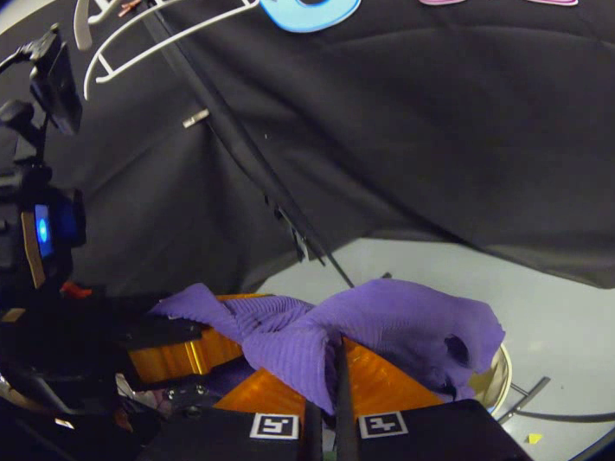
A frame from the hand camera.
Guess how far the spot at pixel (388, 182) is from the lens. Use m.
0.902
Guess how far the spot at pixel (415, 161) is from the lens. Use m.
0.759
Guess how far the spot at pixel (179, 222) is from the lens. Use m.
1.139
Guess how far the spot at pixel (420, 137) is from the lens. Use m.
0.670
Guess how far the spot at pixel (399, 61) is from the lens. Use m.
0.498
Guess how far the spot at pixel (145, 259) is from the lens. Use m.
1.189
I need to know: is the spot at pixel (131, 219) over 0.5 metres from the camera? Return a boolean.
true
